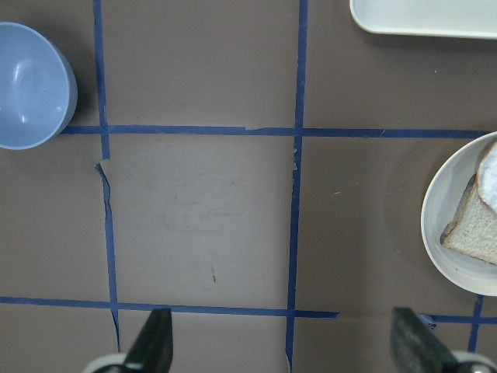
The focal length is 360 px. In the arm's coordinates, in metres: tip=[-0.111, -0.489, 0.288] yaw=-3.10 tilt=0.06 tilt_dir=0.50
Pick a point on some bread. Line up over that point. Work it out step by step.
Bread: pixel (470, 235)
Where the gripper would land: (273, 201)
Gap right in the image ≈ 0.233 m
Gap up in the image ≈ -0.042 m
Image right, in the arm's axes = (cos(yaw), sin(yaw)) = (cos(-3.10), sin(-3.10)) = (-0.999, -0.042)
Image up, in the arm's axes = (-sin(yaw), cos(yaw)) = (0.042, -0.999)
Move = gap right × image right + gap up × image up = 0.233 × (-0.999, -0.042) + (-0.042) × (0.042, -0.999) = (-0.235, 0.032) m
Goal = tip + move = (-0.111, -0.489) + (-0.235, 0.032) = (-0.346, -0.457) m
Length of the move = √((-0.235)² + 0.032²) = 0.237 m
Lined up already (within 0.02 m)? 0.237 ≥ 0.02, so no
